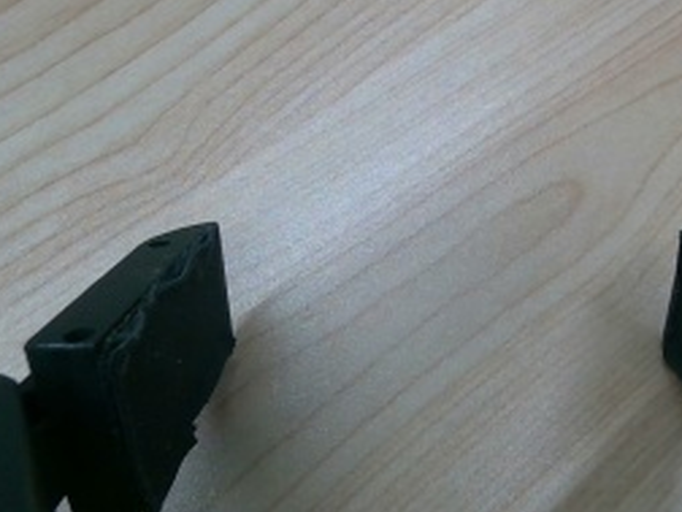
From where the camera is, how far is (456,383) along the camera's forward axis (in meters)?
0.10

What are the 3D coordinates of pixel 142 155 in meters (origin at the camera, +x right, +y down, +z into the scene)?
(-0.041, -0.021, 0.130)

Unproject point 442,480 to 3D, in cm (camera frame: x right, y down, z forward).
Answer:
(1.7, 3.8, 9.7)

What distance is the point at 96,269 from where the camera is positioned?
0.395 ft

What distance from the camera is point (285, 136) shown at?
12.9 cm

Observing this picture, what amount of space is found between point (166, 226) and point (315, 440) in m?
0.05

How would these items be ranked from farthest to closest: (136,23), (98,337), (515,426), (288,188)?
1. (136,23)
2. (288,188)
3. (515,426)
4. (98,337)

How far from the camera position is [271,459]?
0.10 metres

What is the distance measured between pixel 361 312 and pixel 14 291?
0.07m

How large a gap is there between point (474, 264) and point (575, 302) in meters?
0.02

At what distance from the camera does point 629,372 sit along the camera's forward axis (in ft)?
0.33

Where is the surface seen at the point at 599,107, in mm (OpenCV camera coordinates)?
(57, -33, 125)

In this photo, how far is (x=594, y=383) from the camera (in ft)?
0.33

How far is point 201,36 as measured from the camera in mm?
143

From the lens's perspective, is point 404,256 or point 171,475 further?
point 404,256

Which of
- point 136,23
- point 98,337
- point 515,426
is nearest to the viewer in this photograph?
point 98,337

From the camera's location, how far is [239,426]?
10.4cm

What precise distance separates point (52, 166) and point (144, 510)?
0.280ft

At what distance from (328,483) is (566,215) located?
69 millimetres

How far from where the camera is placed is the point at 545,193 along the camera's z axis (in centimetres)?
11.7

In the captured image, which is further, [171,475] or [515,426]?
[515,426]

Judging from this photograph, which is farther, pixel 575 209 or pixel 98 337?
pixel 575 209

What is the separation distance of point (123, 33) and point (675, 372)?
0.14m
